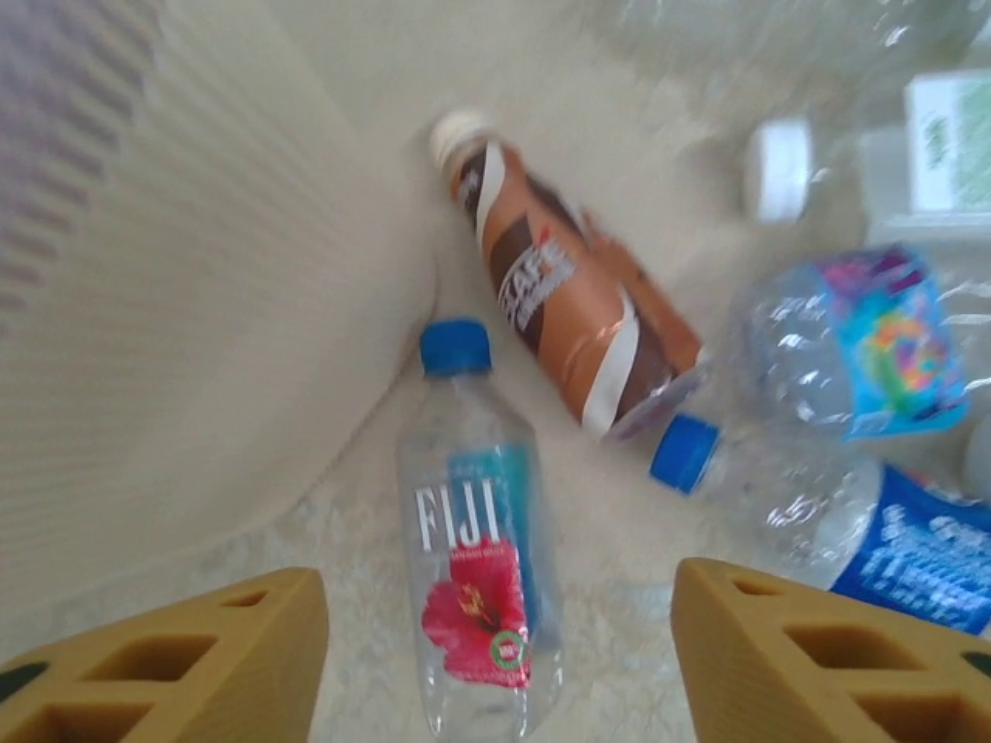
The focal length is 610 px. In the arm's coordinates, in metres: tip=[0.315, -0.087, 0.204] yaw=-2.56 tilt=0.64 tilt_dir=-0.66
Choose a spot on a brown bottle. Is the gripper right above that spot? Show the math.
Brown bottle: pixel (565, 296)
Where the gripper would land: (590, 502)
Offset right in the image ≈ -0.003 m
Offset up in the image ≈ 0.080 m
Image right, in the arm's axes = (cos(yaw), sin(yaw)) = (cos(-2.56), sin(-2.56)) = (-0.836, -0.549)
Image up, in the arm's axes = (-sin(yaw), cos(yaw)) = (0.549, -0.836)
Move = offset right × image right + offset up × image up = -0.003 × (-0.836, -0.549) + 0.080 × (0.549, -0.836) = (0.046, -0.065) m
Goal = tip + move = (0.315, -0.087) + (0.046, -0.065) = (0.361, -0.152) m
Distance to move = √(0.046² + (-0.065)²) = 0.080 m
Lined up (within 0.02 m)? 0.080 ≥ 0.02, so no
